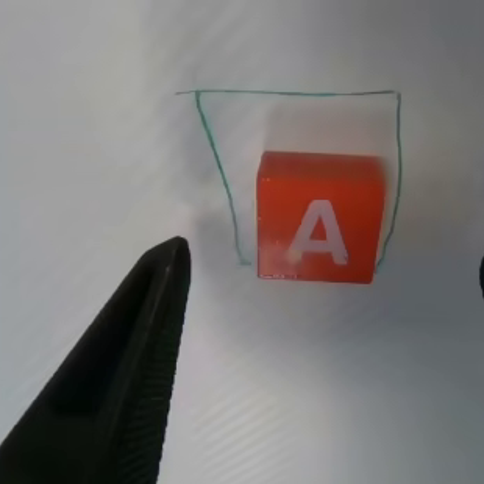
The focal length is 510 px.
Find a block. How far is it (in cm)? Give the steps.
Location: (320, 189)
Opposite edges: (256, 214), (381, 220)
Apparent size = √((381 - 256)² + (220 - 214)²) = 125 px
Real size ≈ 3.0 cm
Distance from the camera = focal length × real size / apparent size = 510 × 3.0 / 125 = 12.2 cm
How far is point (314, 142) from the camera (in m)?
0.126
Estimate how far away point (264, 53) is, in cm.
11.5
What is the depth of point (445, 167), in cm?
12.8
